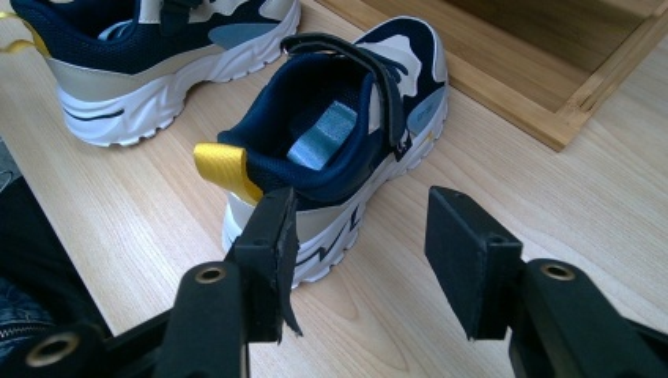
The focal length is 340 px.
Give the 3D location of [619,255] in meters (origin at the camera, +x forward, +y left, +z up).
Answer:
(0.213, -0.180, -0.042)

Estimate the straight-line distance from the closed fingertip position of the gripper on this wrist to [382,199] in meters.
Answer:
0.133

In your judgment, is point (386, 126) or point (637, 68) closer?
point (386, 126)

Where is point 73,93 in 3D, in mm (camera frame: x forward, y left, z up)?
(246, 188, 69)

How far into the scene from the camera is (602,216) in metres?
0.225

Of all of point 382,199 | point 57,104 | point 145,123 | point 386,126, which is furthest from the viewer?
point 57,104

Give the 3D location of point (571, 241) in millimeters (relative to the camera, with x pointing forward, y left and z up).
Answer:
(219, -153, -34)

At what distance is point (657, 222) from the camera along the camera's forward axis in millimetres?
221

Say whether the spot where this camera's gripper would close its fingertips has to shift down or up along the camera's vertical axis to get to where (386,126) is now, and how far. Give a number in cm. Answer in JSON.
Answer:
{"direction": "up", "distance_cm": 4.0}

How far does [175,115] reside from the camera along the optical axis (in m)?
0.288

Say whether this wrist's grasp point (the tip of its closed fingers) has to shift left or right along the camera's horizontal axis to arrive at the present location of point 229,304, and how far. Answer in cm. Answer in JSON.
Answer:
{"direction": "left", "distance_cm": 2.7}

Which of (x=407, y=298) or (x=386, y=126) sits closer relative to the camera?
(x=386, y=126)

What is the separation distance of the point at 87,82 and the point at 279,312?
0.249 meters

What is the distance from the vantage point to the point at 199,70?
28.3cm

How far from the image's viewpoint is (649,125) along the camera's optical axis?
0.253m

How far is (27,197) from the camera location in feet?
1.155

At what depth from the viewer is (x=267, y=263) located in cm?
7.3

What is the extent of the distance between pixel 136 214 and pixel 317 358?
16.6 centimetres

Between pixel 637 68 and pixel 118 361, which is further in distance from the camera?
pixel 637 68

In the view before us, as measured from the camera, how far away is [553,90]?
26.9 centimetres

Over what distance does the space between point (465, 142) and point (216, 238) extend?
0.195 meters

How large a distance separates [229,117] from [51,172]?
15.0 centimetres

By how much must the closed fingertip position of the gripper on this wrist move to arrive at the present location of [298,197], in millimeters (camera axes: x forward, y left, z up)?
(48, 25, 2)

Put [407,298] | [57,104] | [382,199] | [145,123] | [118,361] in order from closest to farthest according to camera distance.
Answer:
[118,361] < [407,298] < [382,199] < [145,123] < [57,104]

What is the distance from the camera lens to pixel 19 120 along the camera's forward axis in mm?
305

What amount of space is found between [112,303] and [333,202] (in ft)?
0.548

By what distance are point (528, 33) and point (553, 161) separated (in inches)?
5.09
